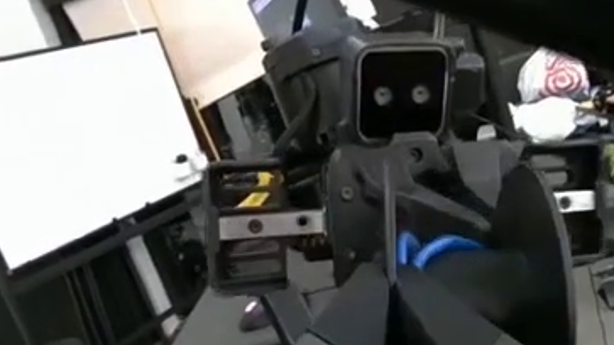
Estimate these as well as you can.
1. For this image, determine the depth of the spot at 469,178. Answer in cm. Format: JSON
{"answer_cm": 20.8}
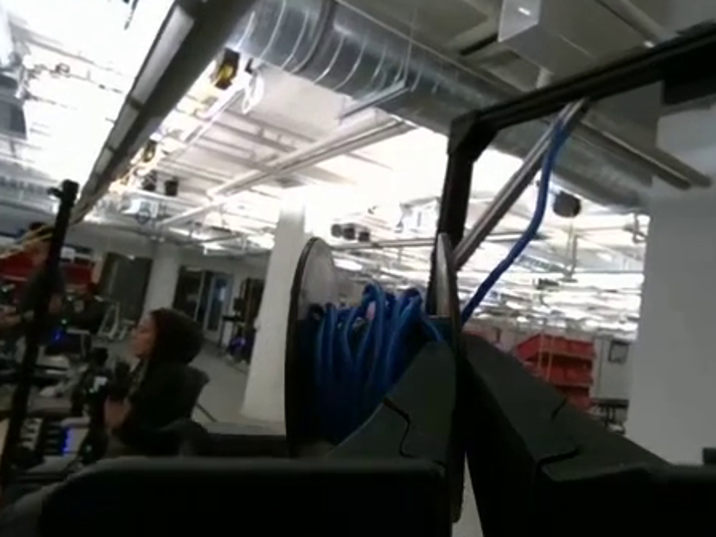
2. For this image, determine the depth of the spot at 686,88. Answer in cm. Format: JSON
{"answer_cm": 50.0}
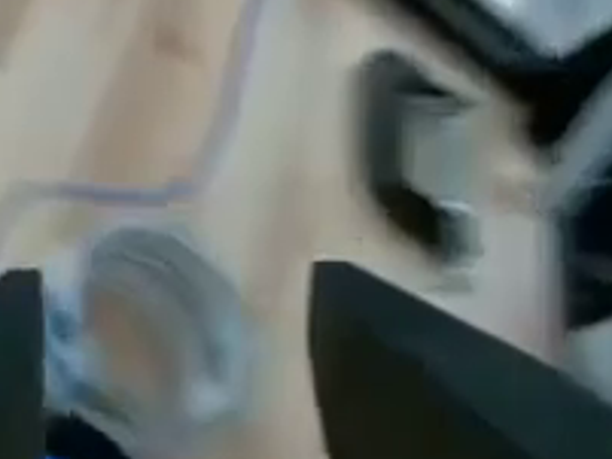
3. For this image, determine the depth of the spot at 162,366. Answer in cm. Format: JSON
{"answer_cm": 42.7}
